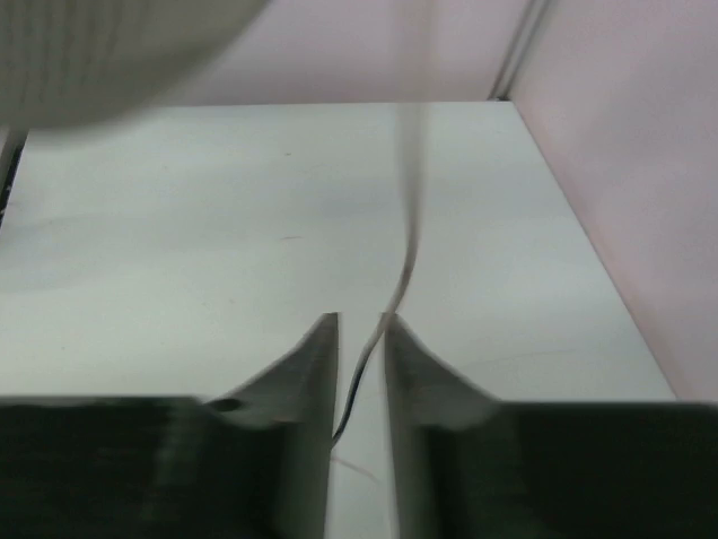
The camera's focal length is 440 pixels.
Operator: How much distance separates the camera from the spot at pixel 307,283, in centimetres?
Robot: About 49.4 cm.
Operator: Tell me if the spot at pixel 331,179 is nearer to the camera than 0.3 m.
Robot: No.
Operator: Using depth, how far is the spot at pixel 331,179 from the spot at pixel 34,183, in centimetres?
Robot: About 35.5 cm.
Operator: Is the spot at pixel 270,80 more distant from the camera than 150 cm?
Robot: No.
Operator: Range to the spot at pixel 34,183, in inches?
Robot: About 20.7 in.
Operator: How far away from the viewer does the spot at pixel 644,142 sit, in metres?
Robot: About 0.493 m.
